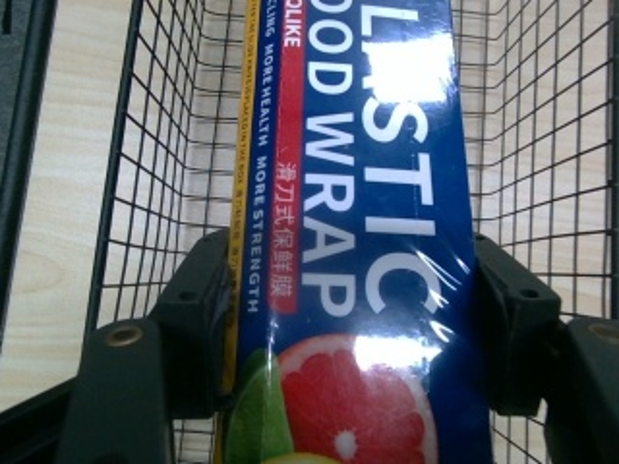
Which of point (589, 348) and point (250, 161) is the camera farther from? That would be point (250, 161).
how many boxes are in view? Just one
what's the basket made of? It looks like black metal wire mesh.
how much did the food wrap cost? Can't tell the price from this photo.
What depth would a depth sensor at the camera report for the blue plastic wrap box seen at (354, 215), in m? Estimated at 0.082 meters.
Between the blue plastic wrap box seen at (354, 215) and point (250, 161), what's the distance, in m? Straight line: 0.025 meters.
